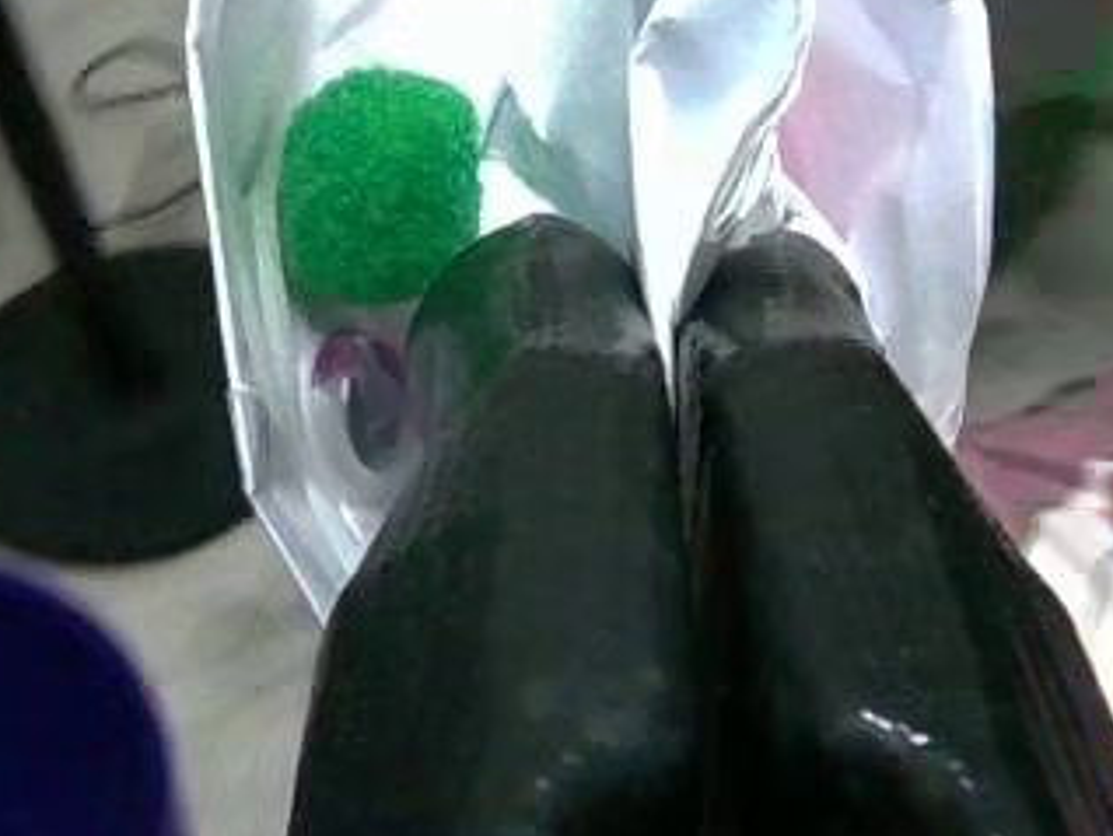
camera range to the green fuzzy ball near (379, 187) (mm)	112
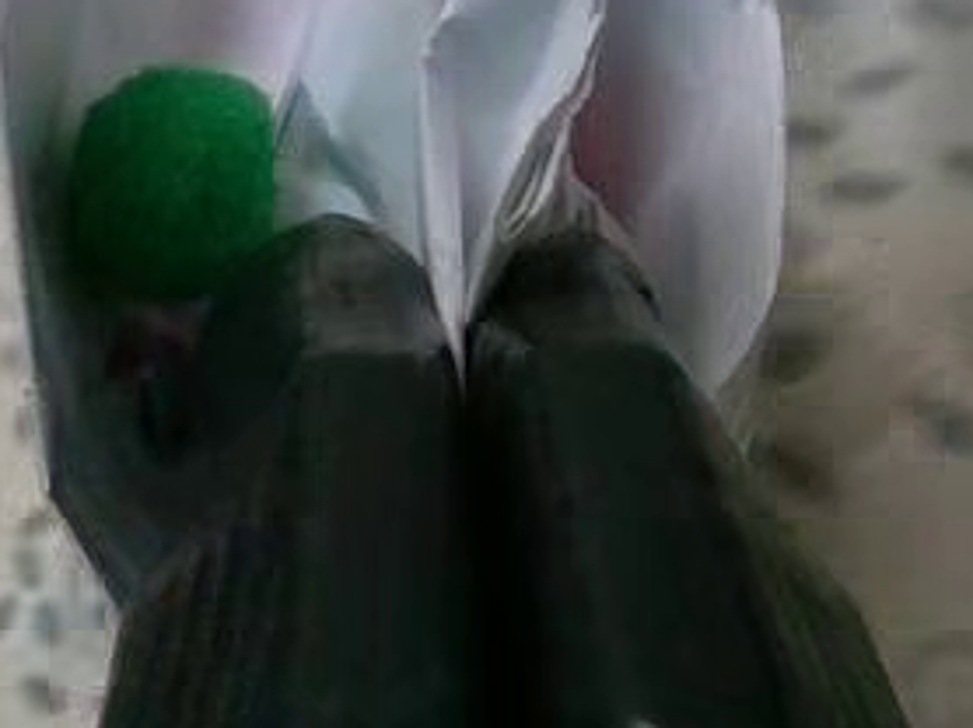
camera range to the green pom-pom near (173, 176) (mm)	102
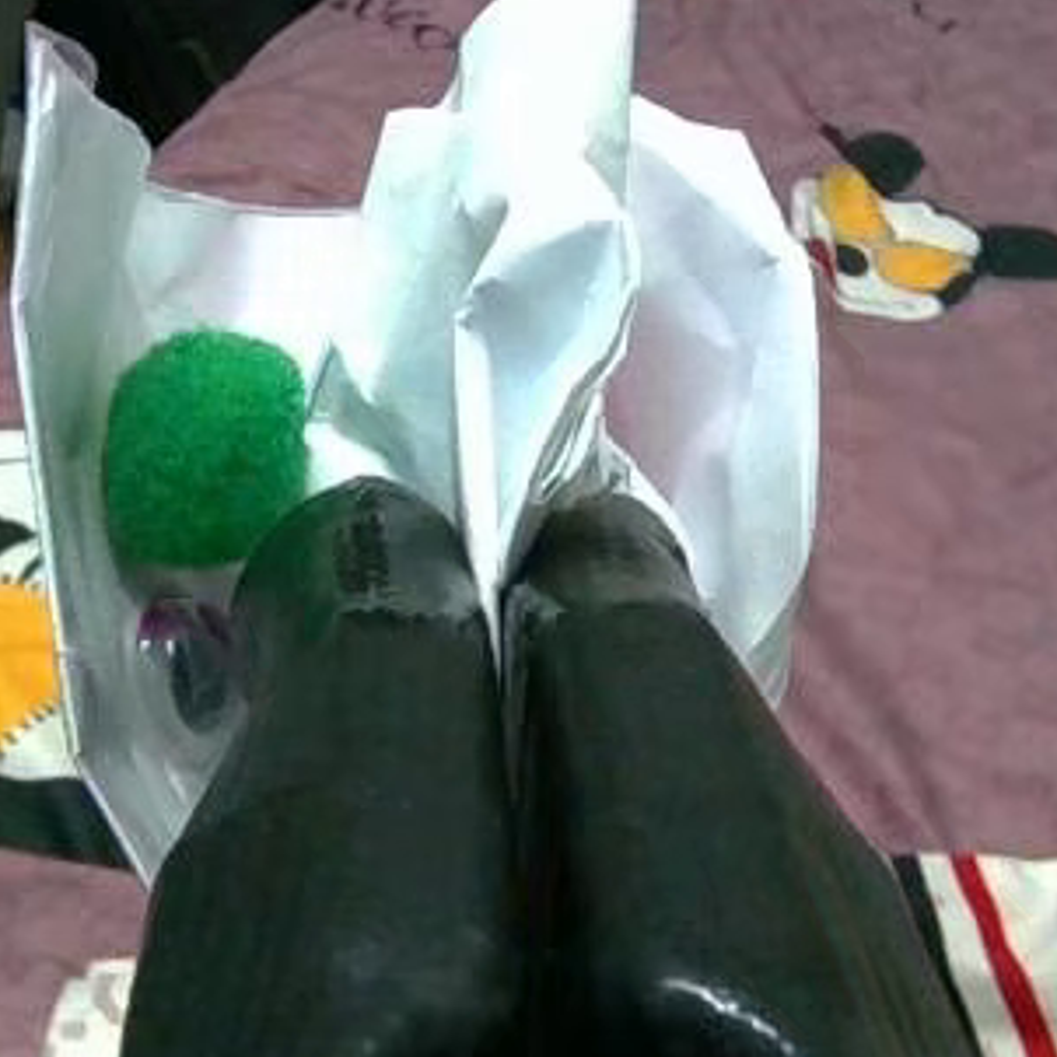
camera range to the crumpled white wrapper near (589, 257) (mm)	86
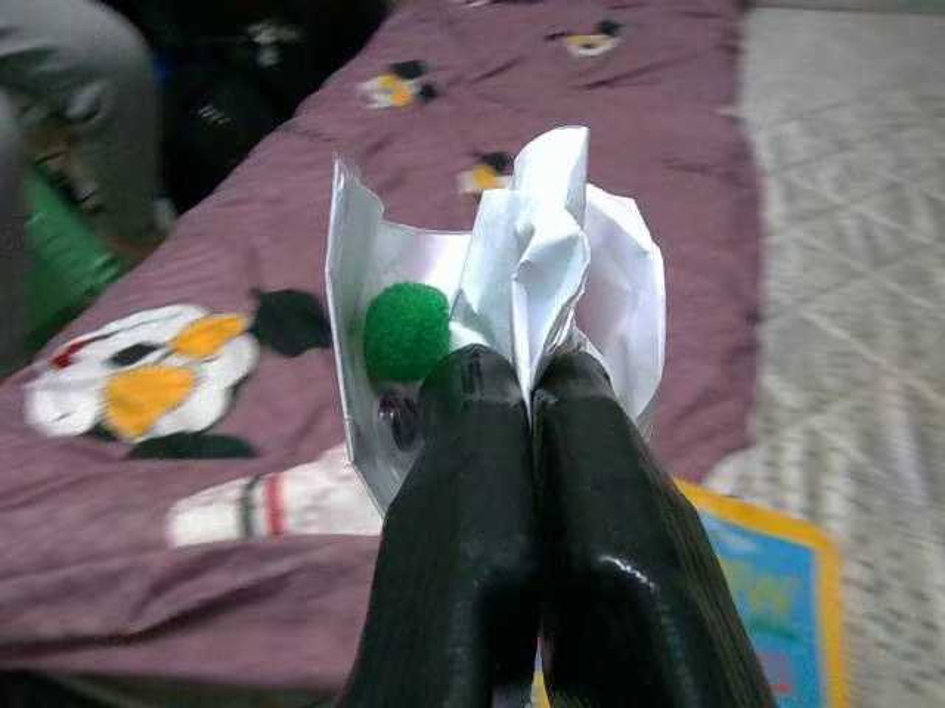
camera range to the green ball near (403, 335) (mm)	103
